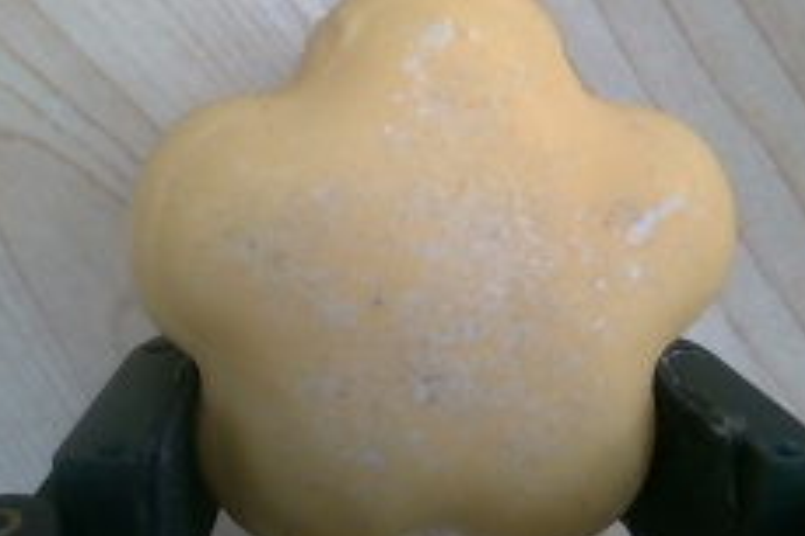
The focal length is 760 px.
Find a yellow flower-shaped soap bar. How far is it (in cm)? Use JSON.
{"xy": [428, 229], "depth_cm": 7.1}
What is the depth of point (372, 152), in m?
0.070
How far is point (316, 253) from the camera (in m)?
0.070
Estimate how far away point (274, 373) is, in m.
0.073
